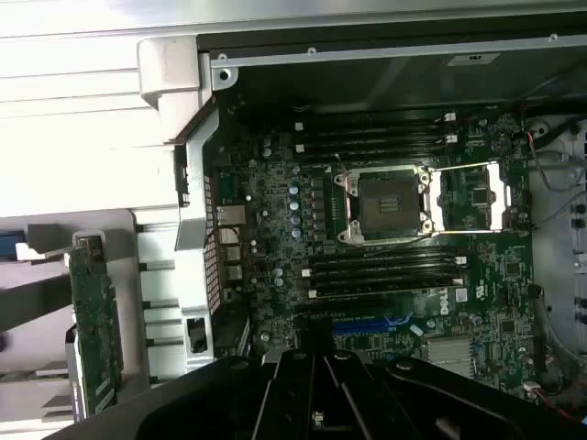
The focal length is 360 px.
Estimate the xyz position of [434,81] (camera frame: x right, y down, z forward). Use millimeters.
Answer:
(110, -111, 278)

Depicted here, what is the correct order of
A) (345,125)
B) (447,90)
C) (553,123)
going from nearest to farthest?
(447,90), (345,125), (553,123)

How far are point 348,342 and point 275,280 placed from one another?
3.74 inches

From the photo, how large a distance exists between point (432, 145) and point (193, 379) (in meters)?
0.323

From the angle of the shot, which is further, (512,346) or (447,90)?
(512,346)

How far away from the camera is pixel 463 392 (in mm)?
88

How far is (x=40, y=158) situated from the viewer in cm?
36.5

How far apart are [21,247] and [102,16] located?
0.833 feet

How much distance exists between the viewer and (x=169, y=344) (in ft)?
1.221

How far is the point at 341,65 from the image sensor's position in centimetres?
21.4

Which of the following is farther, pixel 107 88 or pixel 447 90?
pixel 107 88

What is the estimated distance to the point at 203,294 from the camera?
0.662ft

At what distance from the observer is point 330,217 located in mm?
351

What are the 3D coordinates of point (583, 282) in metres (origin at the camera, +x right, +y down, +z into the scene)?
(0.301, 0.060, 0.369)

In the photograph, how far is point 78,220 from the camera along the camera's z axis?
14.30 inches

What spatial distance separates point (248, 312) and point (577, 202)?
35.2 cm

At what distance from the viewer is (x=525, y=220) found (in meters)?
0.355

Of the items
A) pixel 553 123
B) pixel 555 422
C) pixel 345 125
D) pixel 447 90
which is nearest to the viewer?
pixel 555 422

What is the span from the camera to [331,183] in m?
0.350

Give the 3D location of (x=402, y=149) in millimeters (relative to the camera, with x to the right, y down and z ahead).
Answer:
(106, -72, 348)

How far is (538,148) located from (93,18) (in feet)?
1.549

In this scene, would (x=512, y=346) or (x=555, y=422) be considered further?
(x=512, y=346)

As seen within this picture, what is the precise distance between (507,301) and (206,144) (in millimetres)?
325
